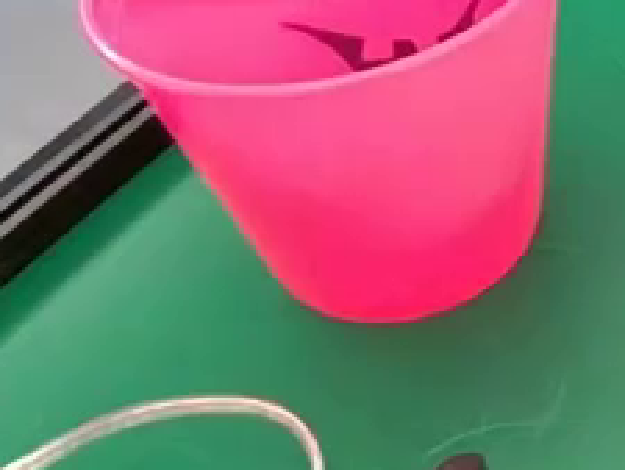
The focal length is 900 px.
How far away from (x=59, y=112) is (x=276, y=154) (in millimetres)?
1914

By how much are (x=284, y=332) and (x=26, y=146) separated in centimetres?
180.3

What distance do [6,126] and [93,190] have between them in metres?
1.79

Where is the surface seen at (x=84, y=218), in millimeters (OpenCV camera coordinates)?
(-91, -5, 405)

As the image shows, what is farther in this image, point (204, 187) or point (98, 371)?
point (204, 187)

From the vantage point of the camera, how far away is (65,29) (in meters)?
2.31

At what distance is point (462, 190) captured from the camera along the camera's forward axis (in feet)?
0.89

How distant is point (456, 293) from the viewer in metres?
0.31

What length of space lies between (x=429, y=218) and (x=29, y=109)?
1962 millimetres

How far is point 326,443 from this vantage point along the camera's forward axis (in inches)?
11.69

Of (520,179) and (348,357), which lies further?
(348,357)

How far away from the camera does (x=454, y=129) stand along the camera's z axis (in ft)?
0.82

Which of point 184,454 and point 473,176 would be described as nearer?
point 473,176

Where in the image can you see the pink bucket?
[340, 59]

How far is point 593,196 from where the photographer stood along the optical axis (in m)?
0.34

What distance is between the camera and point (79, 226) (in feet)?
1.32

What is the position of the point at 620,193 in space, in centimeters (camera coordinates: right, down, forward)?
(11.8, -1.7, 33.6)

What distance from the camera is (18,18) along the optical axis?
94.70 inches
